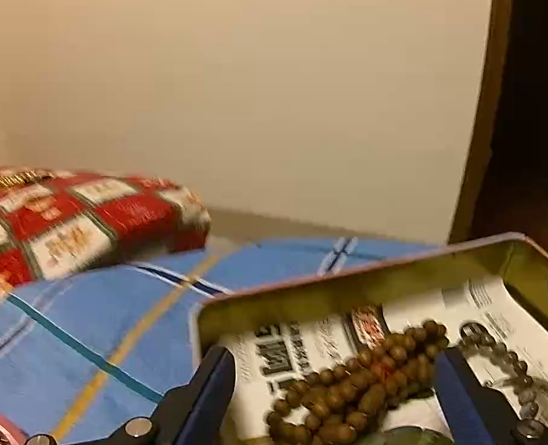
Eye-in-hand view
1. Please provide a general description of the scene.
An open container lined with printed paper holds strings of beads and rests on a blue fabric with coloured stripes. A red patterned item lies behind it on the left, in front of a plain pale wall. Dark gripper fingers are visible at the bottom of the picture.
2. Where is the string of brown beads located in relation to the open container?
The string of brown beads is inside the open container.
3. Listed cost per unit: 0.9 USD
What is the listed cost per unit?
The listed cost per unit is 0.9 USD.
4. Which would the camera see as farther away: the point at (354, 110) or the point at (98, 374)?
I think the point at (354, 110).
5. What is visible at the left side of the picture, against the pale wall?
It is an item with a red and cream patchwork-like pattern.
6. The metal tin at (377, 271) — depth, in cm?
It's roughly 19 cm from the lens.
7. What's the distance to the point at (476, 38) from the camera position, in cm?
Estimated at 89 cm.
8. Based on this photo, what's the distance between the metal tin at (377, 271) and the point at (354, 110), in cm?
Best guess: 105 cm.
